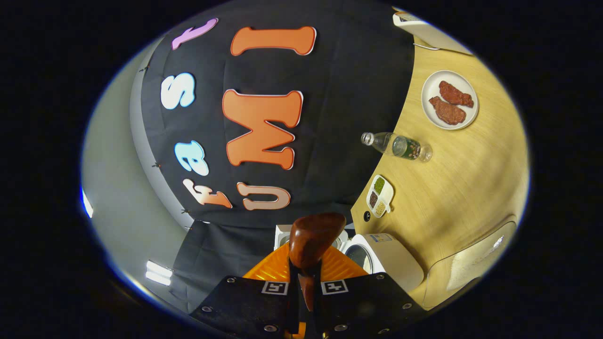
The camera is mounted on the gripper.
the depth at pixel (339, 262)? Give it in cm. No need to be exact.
~9 cm.
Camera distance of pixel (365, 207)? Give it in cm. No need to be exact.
~73 cm.
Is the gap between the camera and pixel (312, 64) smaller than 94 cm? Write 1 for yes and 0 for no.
1
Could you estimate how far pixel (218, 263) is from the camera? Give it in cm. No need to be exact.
~83 cm.
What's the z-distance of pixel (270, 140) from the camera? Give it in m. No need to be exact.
~0.57 m.
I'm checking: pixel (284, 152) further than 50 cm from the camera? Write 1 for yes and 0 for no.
1
